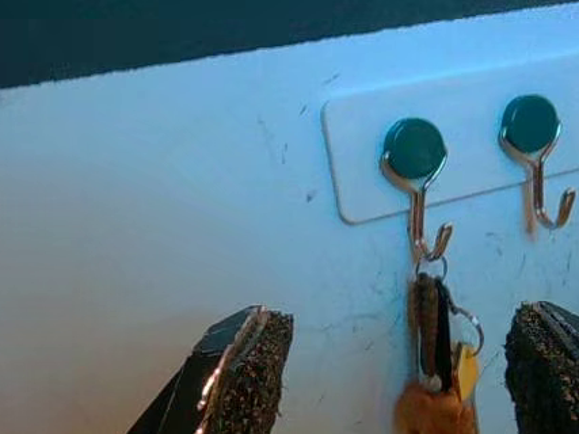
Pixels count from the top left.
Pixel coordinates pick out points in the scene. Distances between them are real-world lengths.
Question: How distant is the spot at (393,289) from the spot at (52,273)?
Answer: About 10.3 centimeters.

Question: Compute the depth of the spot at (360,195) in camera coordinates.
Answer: About 17.3 centimeters.

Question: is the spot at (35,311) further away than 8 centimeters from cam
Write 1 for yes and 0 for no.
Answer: 1

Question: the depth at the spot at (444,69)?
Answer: About 17.3 centimeters.

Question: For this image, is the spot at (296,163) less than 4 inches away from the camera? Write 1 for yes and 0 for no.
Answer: 0

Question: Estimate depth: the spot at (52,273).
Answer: About 16.0 centimeters.

